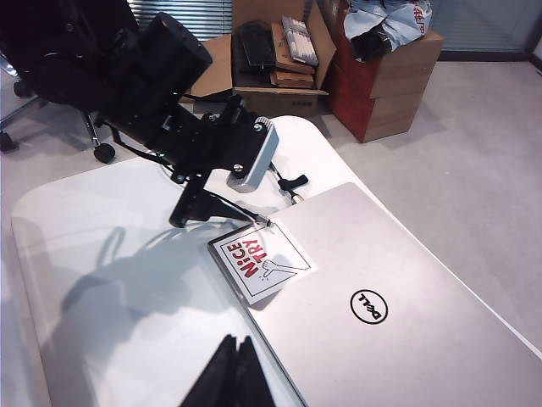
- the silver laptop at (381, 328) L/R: right
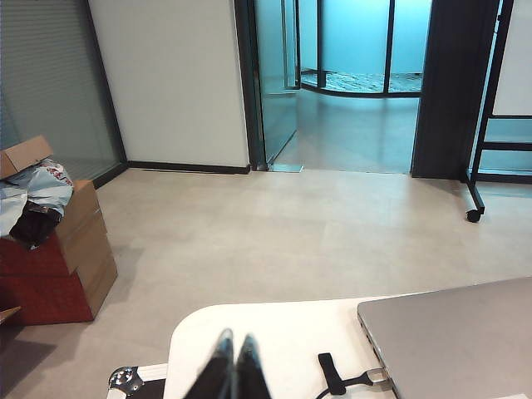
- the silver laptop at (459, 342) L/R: right
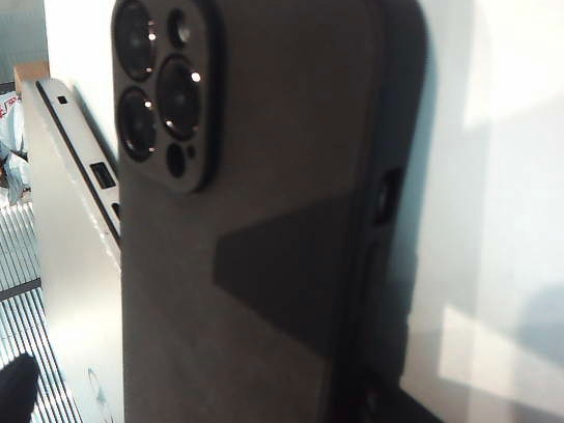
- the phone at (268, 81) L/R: right
